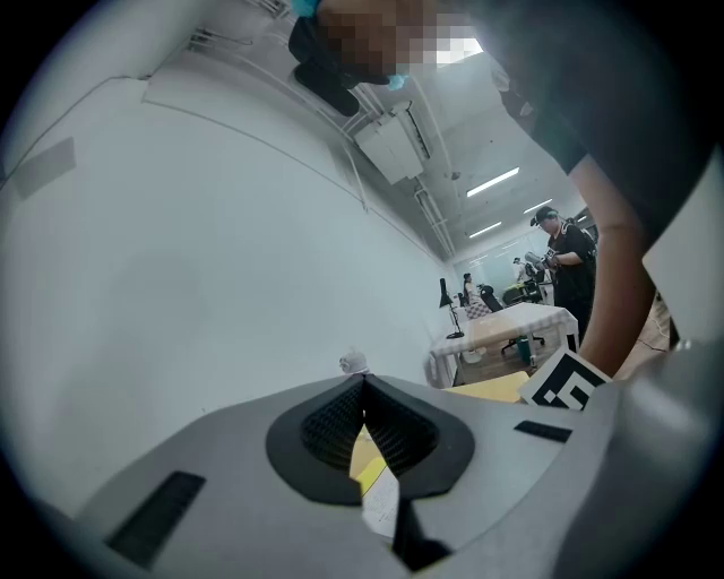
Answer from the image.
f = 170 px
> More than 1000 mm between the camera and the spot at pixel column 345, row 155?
Yep.
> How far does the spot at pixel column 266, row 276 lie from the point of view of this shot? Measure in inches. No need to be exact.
21 in.
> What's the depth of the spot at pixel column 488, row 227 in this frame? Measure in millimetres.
5227 mm.
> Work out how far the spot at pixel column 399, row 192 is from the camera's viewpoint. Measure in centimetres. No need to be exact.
312 cm.
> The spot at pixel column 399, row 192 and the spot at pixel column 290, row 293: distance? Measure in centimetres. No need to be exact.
336 cm.
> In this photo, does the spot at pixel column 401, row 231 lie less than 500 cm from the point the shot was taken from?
Yep.
